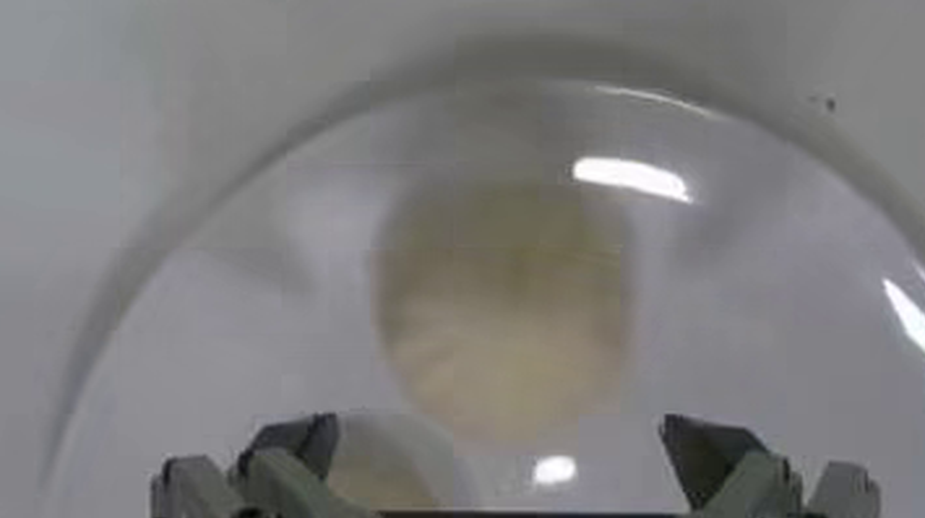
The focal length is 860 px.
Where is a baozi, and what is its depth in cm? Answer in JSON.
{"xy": [501, 300], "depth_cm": 26.9}
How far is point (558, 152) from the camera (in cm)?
27.2
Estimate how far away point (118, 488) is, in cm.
25.5
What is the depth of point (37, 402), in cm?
25.9
